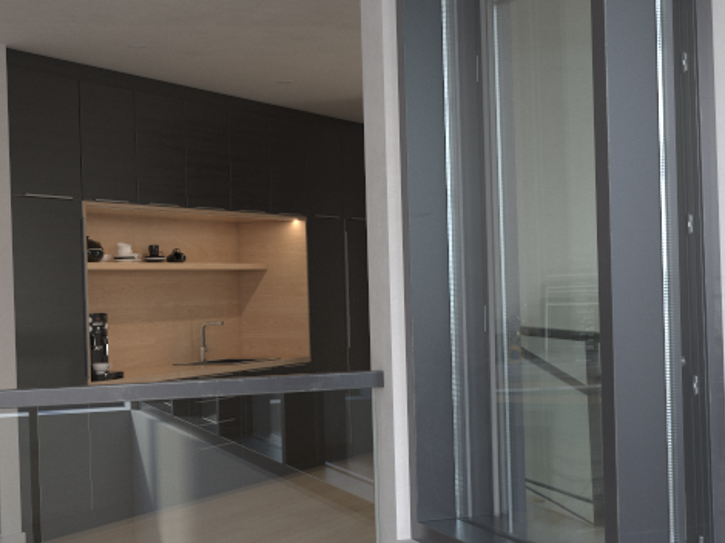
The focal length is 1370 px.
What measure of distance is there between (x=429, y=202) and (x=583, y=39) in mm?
955

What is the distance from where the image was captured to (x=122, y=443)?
3.91 m

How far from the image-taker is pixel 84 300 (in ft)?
26.1

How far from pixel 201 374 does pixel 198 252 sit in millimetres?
1355

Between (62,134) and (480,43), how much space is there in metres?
4.51

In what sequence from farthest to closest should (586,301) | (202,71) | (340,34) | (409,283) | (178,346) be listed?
1. (178,346)
2. (202,71)
3. (340,34)
4. (409,283)
5. (586,301)

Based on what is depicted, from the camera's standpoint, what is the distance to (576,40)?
10.7 ft

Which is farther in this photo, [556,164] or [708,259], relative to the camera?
[556,164]

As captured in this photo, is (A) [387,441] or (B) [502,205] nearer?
(B) [502,205]

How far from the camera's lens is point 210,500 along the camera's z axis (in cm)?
399

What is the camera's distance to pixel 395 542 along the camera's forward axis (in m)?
4.07

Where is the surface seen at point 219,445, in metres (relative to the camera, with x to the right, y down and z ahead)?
(-0.41, 0.51, 4.00)

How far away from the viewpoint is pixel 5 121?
7.41 meters

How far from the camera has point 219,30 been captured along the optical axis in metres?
7.13

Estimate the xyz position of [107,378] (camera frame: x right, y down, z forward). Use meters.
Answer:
(-1.50, 0.63, 8.15)

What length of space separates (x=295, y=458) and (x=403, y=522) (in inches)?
14.7

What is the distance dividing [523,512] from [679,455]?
0.83 meters

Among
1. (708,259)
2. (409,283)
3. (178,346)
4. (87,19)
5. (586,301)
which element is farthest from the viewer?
(178,346)

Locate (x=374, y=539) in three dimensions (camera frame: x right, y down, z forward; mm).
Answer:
(36, 813, 4140)

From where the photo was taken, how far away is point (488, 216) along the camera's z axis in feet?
12.4

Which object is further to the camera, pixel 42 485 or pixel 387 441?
pixel 387 441

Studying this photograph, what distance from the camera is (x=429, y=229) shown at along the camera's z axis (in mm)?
4040

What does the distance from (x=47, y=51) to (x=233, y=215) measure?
2159 millimetres
